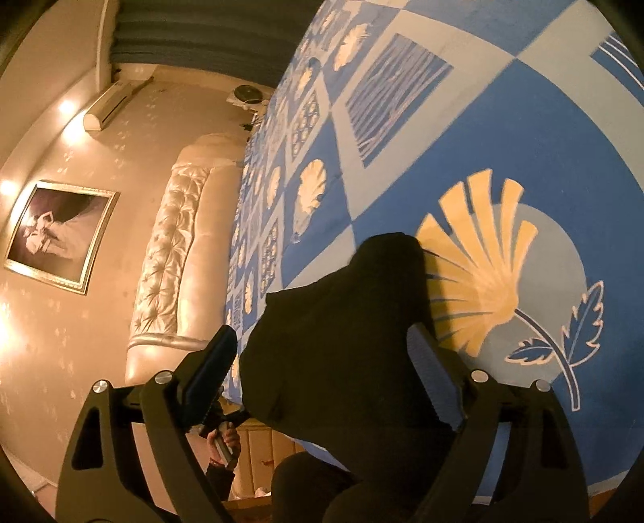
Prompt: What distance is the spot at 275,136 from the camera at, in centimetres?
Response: about 85.7 centimetres

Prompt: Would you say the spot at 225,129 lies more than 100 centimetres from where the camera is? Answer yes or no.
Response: yes

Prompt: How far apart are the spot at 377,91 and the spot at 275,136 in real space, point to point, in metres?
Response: about 0.704 metres

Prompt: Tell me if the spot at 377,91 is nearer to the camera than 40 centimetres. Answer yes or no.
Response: yes

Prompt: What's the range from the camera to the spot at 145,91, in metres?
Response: about 2.047 metres

